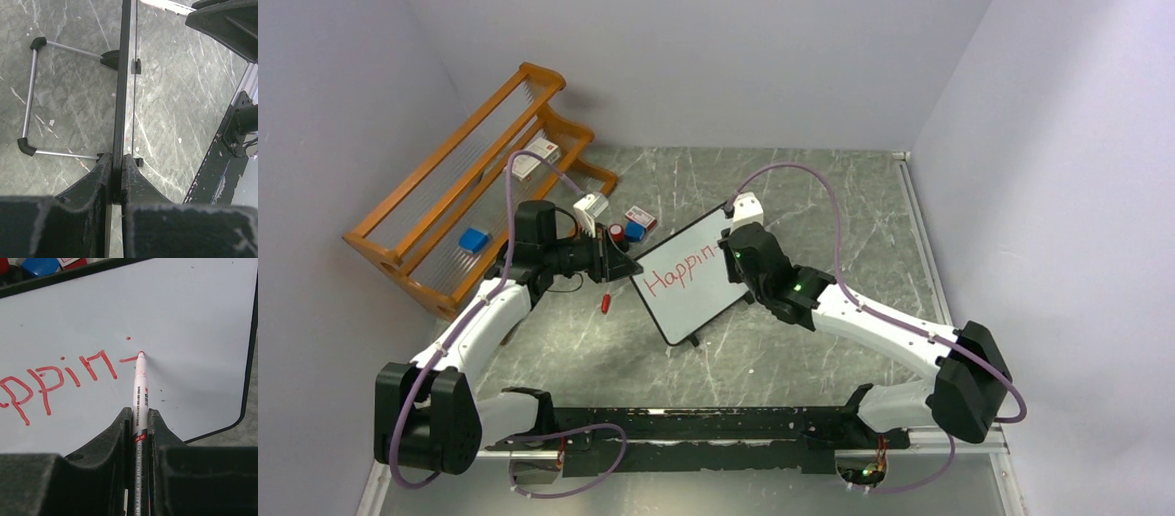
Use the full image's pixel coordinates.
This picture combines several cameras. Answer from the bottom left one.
Estimate the true distance between the white marker at column 140, row 393 and the point at column 63, row 287. No need to be exact.
8 cm
Which of these two is further from the camera: the white marker at column 140, row 393, the lettering at column 17, row 389?
the lettering
Which one's nearer, the point at column 122, row 498 or the point at column 220, row 295?
the point at column 122, row 498
How far back from the lens is the point at column 8, row 276? No need to be exact.
33 cm
Give the 3D distance separating the point at column 122, row 498 and the lettering at column 17, row 389. No need to be exact.
13 cm
I wonder if the point at column 130, row 442 is further away from the camera than the point at column 63, row 287. Reply YES or NO.
NO
